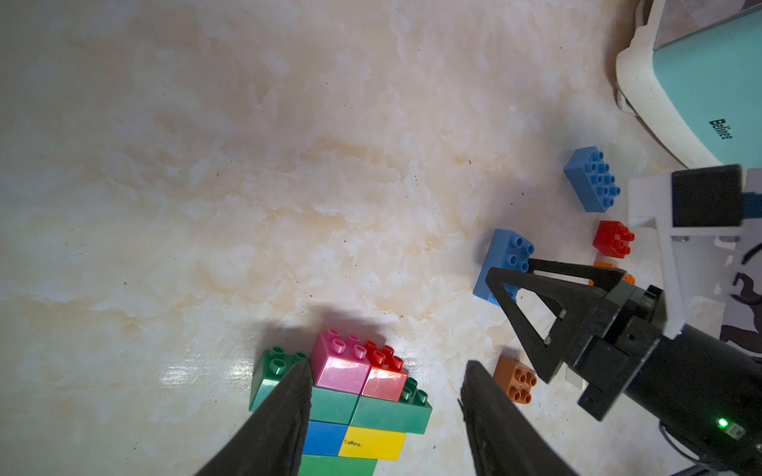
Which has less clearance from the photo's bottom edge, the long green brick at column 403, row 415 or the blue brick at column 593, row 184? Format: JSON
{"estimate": "the long green brick"}

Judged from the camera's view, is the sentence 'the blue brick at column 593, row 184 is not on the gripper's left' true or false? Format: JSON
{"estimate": "true"}

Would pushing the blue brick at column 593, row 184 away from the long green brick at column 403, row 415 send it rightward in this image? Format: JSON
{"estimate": "yes"}

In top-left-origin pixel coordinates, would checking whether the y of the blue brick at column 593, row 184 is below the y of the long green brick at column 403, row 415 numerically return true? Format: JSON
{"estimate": "yes"}

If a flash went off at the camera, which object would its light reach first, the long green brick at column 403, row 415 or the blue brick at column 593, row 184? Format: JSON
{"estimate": "the long green brick"}

